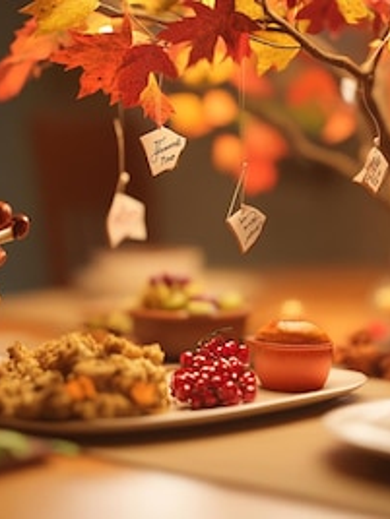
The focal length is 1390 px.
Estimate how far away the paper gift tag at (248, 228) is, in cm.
124.3
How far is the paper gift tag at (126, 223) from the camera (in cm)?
134.2
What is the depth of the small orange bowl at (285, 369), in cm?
122.8
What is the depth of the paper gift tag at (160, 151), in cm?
124.9
